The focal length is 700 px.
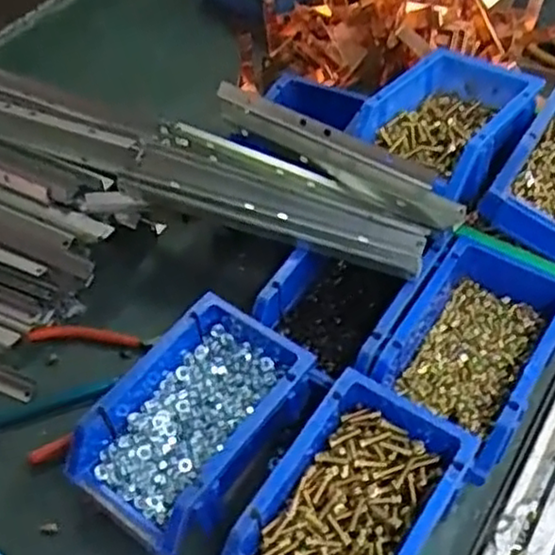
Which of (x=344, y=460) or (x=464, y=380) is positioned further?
(x=464, y=380)

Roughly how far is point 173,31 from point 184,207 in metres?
0.481

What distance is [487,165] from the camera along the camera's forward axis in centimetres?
55.1

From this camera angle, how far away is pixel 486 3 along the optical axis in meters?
0.770

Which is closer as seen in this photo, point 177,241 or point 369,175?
point 369,175

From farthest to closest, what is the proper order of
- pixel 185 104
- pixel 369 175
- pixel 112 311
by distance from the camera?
pixel 185 104, pixel 112 311, pixel 369 175

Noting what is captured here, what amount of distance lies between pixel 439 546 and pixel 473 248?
0.218m

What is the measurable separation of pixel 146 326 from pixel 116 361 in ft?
0.268

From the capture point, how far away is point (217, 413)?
504 millimetres

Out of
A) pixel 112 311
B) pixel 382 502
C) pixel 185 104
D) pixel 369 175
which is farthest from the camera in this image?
pixel 185 104

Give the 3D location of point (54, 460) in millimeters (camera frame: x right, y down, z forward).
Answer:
(-164, 134, 516)

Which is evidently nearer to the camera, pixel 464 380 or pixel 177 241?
pixel 464 380

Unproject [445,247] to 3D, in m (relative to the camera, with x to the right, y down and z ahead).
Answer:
(0.130, -0.023, 0.538)

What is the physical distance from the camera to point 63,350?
58.3 centimetres

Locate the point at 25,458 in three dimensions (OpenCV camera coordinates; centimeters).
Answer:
(-18.6, 13.4, 52.0)

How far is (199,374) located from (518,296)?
254 mm

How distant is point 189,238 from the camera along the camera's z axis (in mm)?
664

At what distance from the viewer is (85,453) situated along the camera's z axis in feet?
1.558

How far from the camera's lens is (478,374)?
1.693 feet

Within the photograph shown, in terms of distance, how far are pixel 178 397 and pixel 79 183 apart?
218 millimetres

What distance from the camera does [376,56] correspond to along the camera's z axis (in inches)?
28.93

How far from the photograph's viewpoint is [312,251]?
0.543m

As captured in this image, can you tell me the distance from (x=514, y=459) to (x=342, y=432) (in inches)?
5.53
